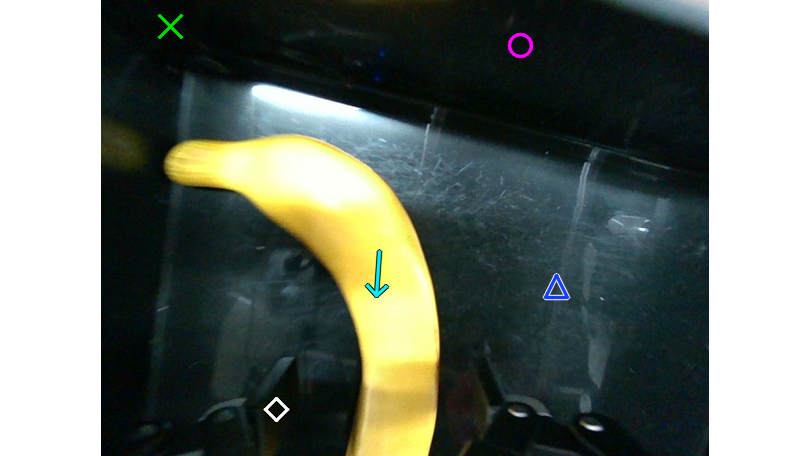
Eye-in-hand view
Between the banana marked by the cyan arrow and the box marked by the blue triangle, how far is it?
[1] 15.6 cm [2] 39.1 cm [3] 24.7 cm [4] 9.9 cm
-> [4] 9.9 cm
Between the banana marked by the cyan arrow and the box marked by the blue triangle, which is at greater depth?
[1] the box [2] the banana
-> [1] the box
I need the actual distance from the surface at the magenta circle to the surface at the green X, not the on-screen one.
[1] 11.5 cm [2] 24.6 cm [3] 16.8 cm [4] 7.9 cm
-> [1] 11.5 cm
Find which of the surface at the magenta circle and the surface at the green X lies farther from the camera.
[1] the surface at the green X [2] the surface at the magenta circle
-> [1] the surface at the green X
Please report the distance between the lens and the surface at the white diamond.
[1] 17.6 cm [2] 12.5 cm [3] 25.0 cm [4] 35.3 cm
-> [2] 12.5 cm
